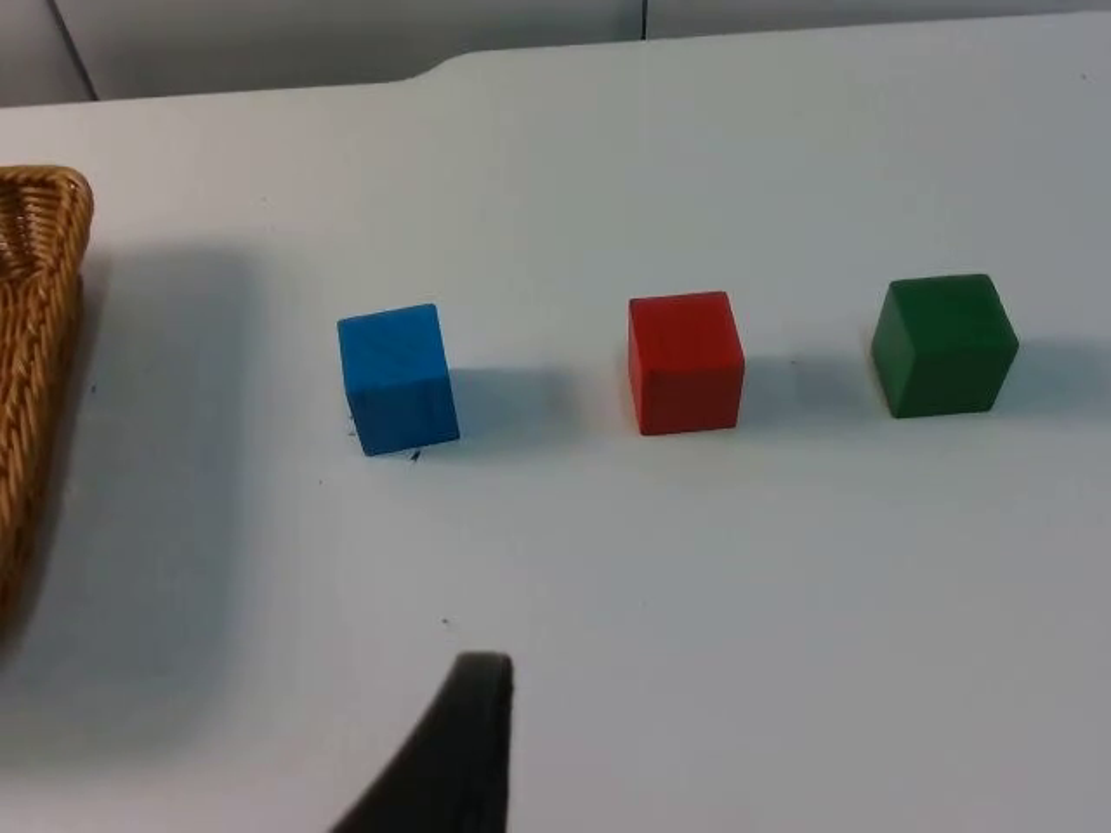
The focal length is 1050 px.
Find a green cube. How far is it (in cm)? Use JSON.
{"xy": [943, 342], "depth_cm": 48.4}
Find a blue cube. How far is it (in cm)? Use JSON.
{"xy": [396, 379], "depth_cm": 48.8}
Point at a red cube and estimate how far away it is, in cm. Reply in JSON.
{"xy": [684, 360], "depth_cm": 48.7}
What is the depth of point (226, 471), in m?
0.52
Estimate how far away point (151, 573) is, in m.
0.48
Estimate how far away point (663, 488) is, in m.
0.50
